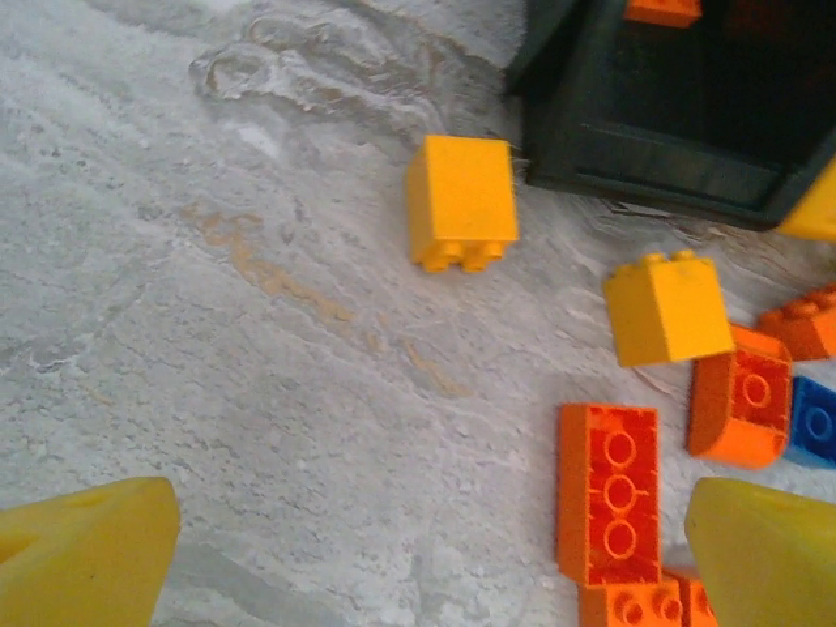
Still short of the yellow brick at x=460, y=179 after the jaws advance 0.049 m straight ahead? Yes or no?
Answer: Yes.
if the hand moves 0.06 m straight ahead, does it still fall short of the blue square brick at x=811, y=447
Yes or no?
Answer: Yes.
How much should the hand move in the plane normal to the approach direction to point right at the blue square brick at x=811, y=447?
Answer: To line the gripper up with the blue square brick at x=811, y=447 in its own frame, it should move 0.165 m to the right and 0.075 m down.
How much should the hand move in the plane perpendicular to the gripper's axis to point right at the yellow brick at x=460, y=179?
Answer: 0.010 m to the right and 0.037 m up in the gripper frame.
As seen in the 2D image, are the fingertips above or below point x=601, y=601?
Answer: The fingertips appear above point x=601, y=601 in the 2D image.
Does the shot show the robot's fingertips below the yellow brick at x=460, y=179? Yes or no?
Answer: Yes.
